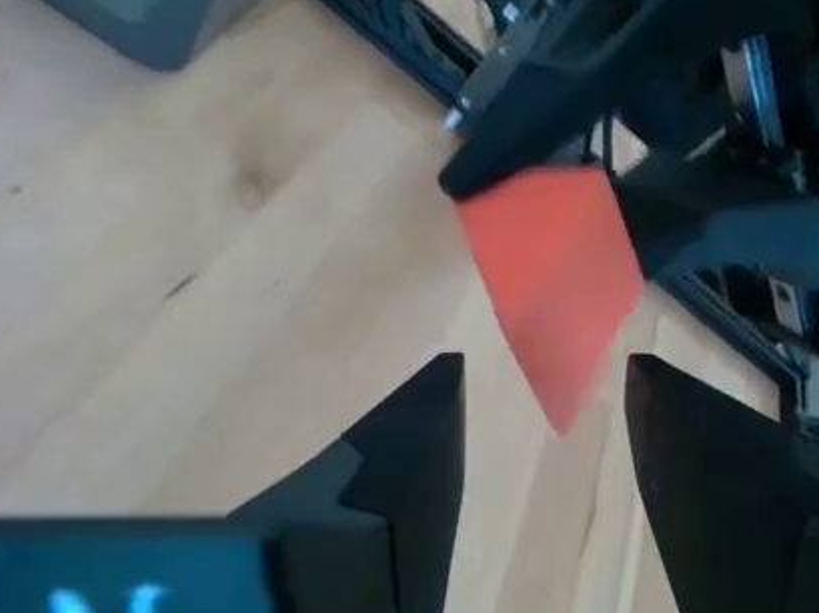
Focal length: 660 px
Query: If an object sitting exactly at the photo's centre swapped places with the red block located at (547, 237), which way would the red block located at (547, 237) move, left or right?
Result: Left
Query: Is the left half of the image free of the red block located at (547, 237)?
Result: Yes
